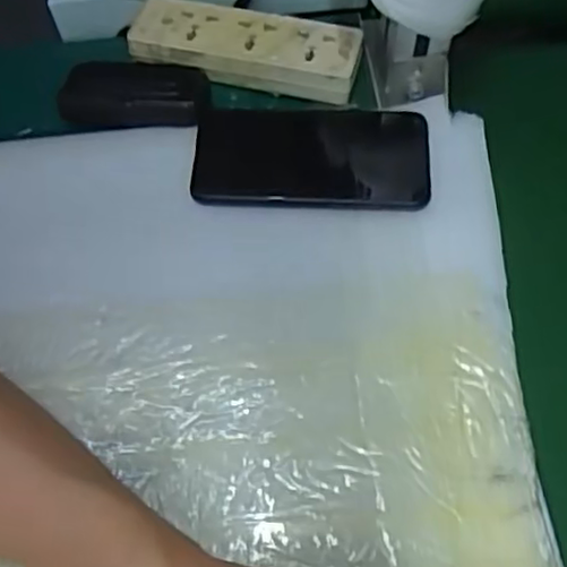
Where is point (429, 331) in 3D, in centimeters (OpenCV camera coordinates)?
(8.6, 2.8, 43.0)

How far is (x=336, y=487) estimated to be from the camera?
393 millimetres

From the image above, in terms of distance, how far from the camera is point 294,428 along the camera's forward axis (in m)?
0.408

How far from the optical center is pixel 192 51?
20.35 inches

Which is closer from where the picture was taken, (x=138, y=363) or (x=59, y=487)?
(x=59, y=487)

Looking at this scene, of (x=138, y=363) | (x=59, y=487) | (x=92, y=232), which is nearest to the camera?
(x=59, y=487)

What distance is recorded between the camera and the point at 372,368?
1.381ft

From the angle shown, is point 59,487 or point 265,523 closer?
point 59,487

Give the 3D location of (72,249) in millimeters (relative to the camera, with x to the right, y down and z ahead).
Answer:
(-140, -23, 467)

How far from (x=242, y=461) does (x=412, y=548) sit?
9.9 cm

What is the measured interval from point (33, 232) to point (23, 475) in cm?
19.2

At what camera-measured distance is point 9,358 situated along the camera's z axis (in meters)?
0.426

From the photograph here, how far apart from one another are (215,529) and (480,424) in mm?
155

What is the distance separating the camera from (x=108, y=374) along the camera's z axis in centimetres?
42.3

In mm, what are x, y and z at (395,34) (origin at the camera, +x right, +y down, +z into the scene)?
(73, -163, 467)

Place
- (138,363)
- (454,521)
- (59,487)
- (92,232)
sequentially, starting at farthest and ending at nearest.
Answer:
1. (92,232)
2. (138,363)
3. (454,521)
4. (59,487)

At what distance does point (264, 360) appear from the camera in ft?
1.406

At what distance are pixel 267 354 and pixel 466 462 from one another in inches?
4.94

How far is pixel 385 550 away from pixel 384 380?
0.091 m

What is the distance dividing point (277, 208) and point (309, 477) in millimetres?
175

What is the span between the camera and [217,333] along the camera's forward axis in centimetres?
43.7

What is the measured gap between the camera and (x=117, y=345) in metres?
0.434

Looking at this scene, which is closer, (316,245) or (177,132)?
(316,245)
